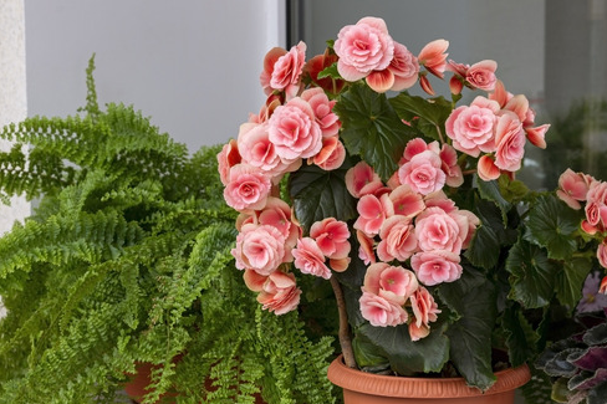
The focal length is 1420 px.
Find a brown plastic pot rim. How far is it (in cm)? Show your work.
Position in the image: (421, 383)
Endpoints: (328, 378), (525, 383)
Apparent size = √((525 - 328)² + (383 - 378)²) = 197 px
True size ≈ 16.5 cm
Depth = focal length × true size / apparent size = 1420 × 16.5 / 197 = 118.9 cm
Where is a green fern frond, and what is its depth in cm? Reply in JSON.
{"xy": [4, 172], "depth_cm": 146.4}
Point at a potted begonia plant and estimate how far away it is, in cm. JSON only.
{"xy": [412, 252], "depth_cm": 115.3}
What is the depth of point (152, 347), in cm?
132.2
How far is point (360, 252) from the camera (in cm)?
116.1
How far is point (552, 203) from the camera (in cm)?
118.2
